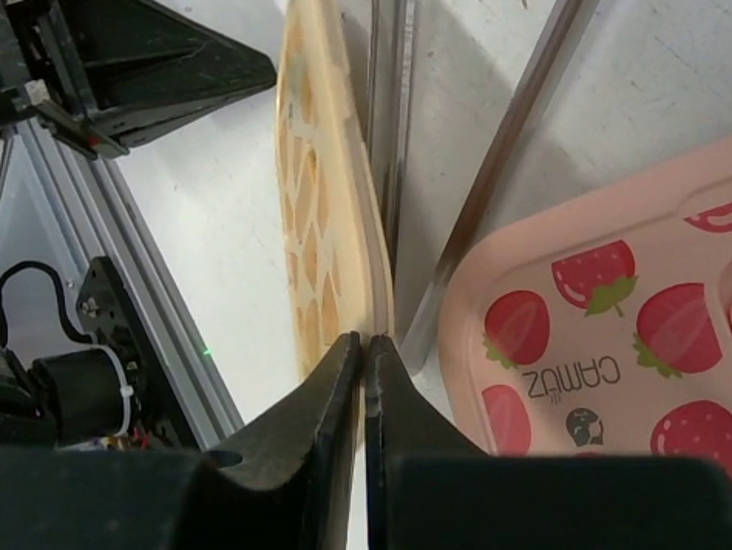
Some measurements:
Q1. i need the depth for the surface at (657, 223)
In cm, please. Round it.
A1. about 14 centimeters

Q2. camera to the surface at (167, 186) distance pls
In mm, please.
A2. about 392 millimeters

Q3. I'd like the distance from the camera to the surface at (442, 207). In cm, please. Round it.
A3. about 24 centimeters

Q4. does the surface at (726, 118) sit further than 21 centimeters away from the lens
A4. nope

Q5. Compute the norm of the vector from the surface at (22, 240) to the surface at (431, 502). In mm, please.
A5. about 665 millimeters

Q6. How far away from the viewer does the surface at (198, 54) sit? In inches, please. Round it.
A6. about 11 inches

